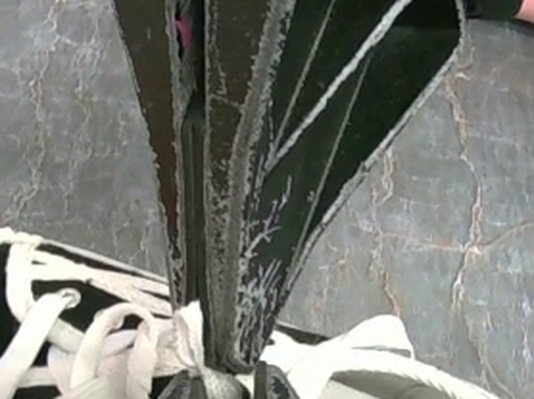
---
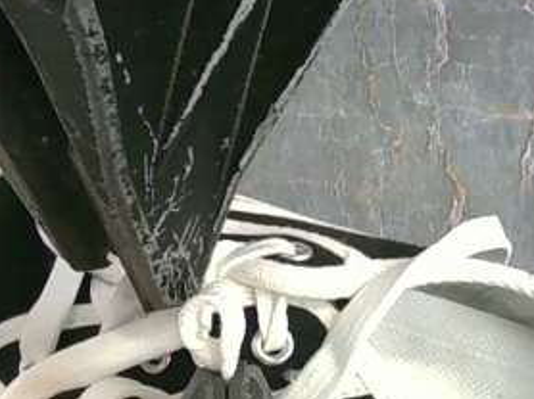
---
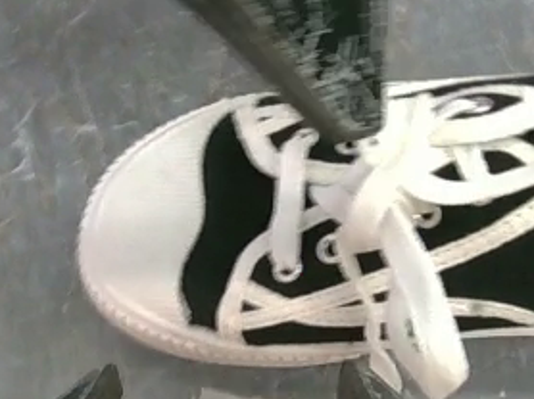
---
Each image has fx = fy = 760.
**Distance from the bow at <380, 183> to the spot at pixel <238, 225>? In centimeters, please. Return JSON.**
{"estimate_cm": 7.3}

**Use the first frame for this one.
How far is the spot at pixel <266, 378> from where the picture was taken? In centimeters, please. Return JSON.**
{"estimate_cm": 13.5}

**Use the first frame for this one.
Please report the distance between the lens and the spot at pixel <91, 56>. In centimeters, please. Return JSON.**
{"estimate_cm": 34.3}

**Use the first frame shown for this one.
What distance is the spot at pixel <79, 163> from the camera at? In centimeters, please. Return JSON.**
{"estimate_cm": 30.7}

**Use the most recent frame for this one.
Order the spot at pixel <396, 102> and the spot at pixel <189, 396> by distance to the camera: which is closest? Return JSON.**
{"estimate": "spot at pixel <396, 102>"}

